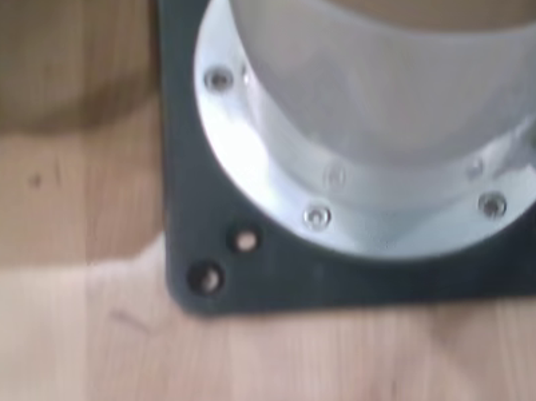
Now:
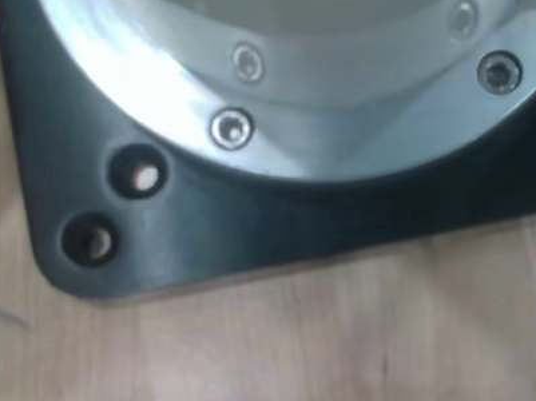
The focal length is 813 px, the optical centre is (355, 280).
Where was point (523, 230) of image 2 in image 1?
[496, 308]
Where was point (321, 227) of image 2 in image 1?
[363, 289]
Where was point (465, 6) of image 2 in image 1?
[476, 163]
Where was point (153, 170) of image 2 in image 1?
[252, 237]
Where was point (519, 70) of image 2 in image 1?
[504, 206]
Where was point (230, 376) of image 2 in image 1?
[287, 383]
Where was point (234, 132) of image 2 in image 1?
[317, 219]
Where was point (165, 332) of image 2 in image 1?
[245, 347]
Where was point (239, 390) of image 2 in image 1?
[292, 394]
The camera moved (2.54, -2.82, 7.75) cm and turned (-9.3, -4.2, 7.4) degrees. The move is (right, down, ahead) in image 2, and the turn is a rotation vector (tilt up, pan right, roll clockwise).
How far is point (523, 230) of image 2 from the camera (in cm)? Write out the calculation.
Match in image 1: (496, 308)
Lens distortion: small
With the camera's turn undone = (496, 308) rotated by (9.3, 4.2, -7.4) degrees = (554, 152)
Shift in y = 152 - 230 = -78 px
Pixels from centre = 152 - 280 = -128 px
Depth = (focal length * move down - pixels from centre * move ahead) / shift = (813 * (-2.82) - (-128) * 7.75) / (-78) = (-2292.66 - (-992)) / (-78) = -1300.66 / (-78) = 16.7 cm
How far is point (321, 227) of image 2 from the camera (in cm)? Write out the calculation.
Match in image 1: (363, 289)
Lens distortion: small
With the camera's turn undone = (363, 289) rotated by (9.3, 4.2, -7.4) degrees = (416, 151)
Shift in x = 416 - 321 = 95 px
Pixels from centre = 416 - 355 = 61 px
Depth = (focal length * move right - pixels from centre * move ahead) / shift = (813 * 2.54 - 61 * 7.75) / 95 = (2065.02 - 472.75) / 95 = 1592.27 / 95 = 16.8 cm
